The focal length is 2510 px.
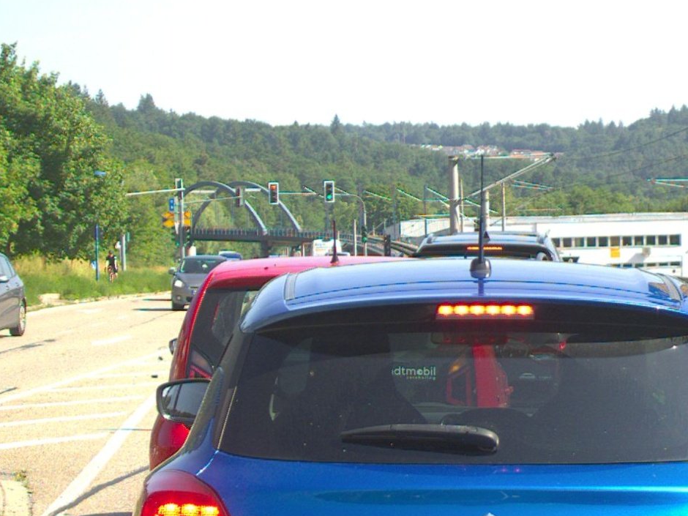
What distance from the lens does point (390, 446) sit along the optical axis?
5355 millimetres

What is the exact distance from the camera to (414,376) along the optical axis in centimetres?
615

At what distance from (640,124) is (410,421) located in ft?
42.7

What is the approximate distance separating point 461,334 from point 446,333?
0.52 feet

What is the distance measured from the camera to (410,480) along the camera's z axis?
5.38 meters

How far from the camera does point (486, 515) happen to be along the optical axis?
527 cm

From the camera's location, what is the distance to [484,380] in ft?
17.7

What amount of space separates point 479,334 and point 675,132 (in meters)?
14.0

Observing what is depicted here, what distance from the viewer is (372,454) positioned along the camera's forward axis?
5.49 m

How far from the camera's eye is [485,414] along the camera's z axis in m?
5.34

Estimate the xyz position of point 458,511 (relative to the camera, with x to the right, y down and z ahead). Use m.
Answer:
(0.24, 0.52, 5.22)

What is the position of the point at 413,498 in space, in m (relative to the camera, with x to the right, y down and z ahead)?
(0.15, 0.50, 5.27)

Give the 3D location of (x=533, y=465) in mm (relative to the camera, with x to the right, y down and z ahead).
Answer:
(398, 433, 5248)

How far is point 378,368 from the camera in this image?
640 centimetres

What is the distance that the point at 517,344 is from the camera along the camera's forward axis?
557 centimetres
